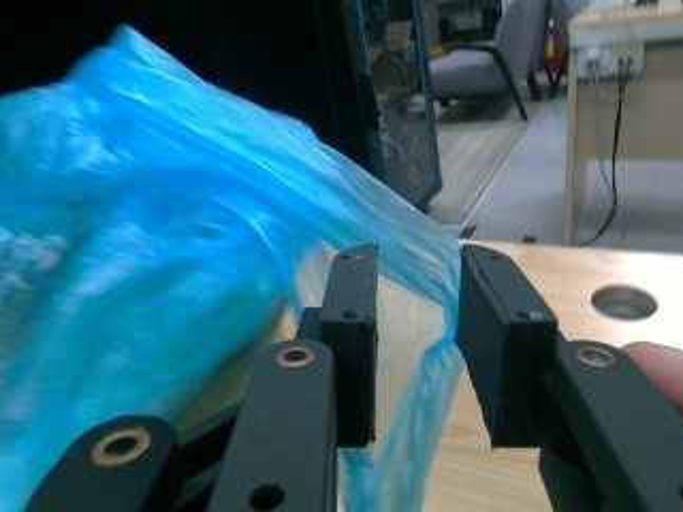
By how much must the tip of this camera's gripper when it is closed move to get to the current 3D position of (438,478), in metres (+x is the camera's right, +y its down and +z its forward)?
(0.040, 0.126, 0.160)

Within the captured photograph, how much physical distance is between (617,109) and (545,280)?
1203mm

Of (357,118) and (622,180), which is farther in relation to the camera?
(622,180)

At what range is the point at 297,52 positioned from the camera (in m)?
1.360

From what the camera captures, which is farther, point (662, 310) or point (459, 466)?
point (662, 310)

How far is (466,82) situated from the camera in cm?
305.1

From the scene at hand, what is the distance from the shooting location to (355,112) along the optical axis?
1.451m

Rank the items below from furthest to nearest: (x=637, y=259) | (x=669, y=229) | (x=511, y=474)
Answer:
(x=669, y=229), (x=637, y=259), (x=511, y=474)

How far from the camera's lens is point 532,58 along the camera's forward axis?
10.632 feet

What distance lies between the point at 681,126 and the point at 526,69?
2.141 m

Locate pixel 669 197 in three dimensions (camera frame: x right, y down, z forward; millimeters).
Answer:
(1370, -245, 1819)

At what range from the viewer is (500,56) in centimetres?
292.0

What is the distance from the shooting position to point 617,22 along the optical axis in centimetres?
121.9

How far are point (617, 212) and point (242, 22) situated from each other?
5.143ft

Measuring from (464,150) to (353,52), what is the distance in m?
1.504

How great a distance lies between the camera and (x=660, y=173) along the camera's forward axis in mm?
1995

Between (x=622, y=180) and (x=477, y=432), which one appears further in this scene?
(x=622, y=180)

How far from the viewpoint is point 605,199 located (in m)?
1.889

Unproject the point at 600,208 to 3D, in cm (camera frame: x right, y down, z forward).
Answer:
(108.0, -20.0, 183.9)

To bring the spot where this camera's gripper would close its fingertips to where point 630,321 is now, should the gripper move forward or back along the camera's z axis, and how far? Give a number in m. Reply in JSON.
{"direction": "forward", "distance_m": 0.234}

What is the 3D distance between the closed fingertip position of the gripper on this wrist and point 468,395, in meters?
0.239

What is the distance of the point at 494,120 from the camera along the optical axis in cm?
316.9

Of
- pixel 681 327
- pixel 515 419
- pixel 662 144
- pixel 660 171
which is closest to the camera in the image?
pixel 515 419

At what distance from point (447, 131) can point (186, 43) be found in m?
2.111

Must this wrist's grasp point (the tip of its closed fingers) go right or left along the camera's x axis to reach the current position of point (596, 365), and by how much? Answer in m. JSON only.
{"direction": "right", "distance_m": 0.021}

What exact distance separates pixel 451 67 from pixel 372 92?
1.863m

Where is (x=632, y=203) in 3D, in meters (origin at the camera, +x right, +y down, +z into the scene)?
(1.222, -0.219, 1.840)
